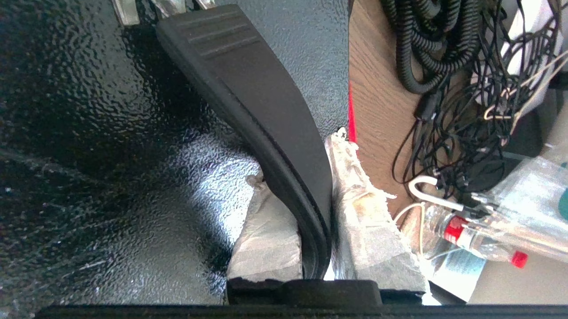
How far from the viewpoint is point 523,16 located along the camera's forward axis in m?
0.566

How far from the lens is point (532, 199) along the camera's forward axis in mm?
516

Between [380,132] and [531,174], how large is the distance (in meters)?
0.291

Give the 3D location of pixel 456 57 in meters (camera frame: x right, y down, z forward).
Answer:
(0.320, -0.194, 0.528)

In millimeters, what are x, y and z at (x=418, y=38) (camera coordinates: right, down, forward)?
(216, -200, 460)

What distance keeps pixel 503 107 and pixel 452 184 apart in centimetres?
20.9

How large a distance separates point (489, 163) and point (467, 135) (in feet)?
0.417

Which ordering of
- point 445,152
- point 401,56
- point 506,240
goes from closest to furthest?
1. point 401,56
2. point 506,240
3. point 445,152

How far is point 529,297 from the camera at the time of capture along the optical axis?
0.643 m

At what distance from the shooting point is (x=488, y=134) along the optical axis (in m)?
0.688

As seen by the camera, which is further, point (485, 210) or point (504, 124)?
point (504, 124)

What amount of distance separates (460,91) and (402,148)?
0.184m

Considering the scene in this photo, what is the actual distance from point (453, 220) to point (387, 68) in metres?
0.415

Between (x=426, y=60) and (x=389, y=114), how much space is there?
0.381 feet

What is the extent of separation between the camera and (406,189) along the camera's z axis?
647 mm

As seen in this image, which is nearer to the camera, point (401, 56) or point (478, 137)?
point (401, 56)

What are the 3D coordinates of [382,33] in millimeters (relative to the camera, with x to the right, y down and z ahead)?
(149, -197, 436)

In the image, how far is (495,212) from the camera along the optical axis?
536 millimetres

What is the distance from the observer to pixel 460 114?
2.046ft

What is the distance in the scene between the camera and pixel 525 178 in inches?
20.62

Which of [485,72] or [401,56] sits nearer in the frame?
[401,56]

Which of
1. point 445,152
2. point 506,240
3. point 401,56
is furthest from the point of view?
point 445,152

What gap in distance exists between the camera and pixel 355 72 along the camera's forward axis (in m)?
0.430
